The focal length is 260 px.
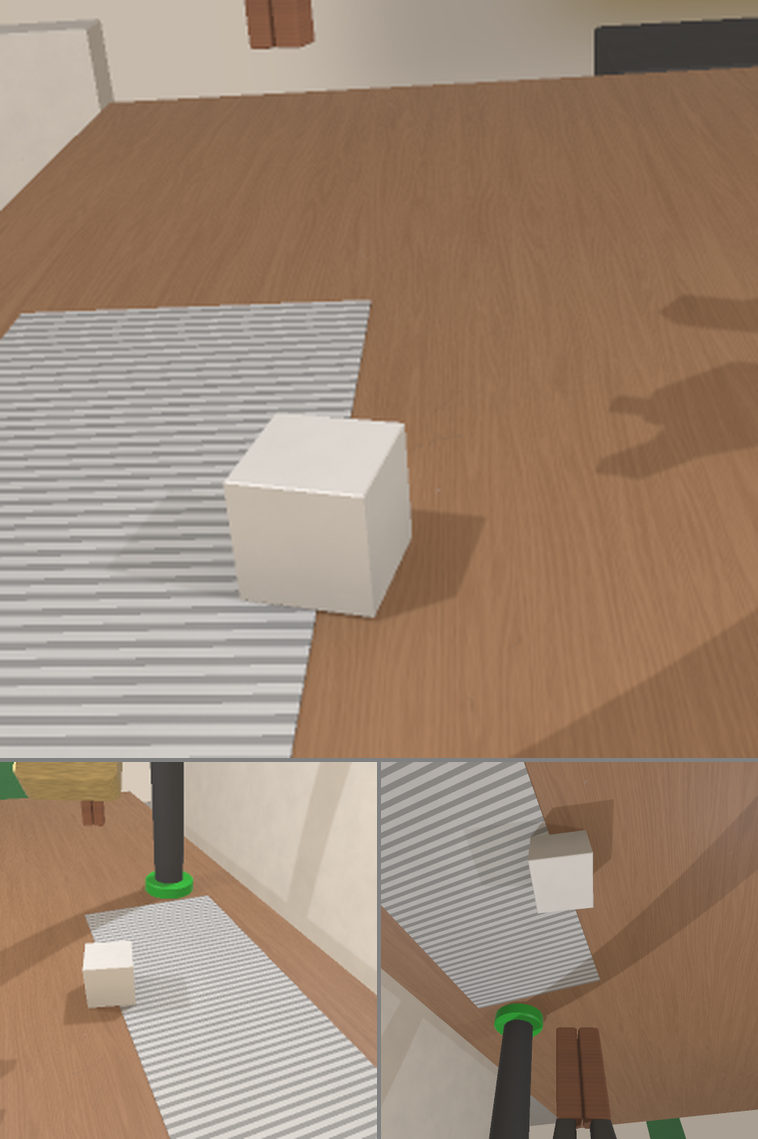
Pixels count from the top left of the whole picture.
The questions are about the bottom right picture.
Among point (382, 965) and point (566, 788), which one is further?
point (382, 965)

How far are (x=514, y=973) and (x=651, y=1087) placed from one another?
1.967 feet

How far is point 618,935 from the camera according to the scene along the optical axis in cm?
36.7

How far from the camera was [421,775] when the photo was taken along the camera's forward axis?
0.221 meters

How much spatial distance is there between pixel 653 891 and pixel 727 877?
0.083 m

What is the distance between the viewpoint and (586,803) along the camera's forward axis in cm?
25.1

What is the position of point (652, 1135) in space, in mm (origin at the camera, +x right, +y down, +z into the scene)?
(665, 1501, 2182)

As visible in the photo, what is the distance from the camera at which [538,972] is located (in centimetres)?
40.5

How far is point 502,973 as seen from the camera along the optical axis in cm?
40.2

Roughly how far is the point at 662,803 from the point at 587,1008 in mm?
337

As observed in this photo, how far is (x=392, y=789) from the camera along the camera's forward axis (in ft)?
0.742

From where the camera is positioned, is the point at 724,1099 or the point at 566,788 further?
the point at 724,1099

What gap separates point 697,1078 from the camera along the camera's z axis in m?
0.732

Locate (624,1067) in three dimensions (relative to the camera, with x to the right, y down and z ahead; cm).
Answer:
(13.5, 29.4, 66.8)

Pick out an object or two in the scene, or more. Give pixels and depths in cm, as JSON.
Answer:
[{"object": "cube", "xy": [562, 871], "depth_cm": 23.4}]

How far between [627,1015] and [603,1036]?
0.275 ft

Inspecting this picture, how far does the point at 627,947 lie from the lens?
0.384m
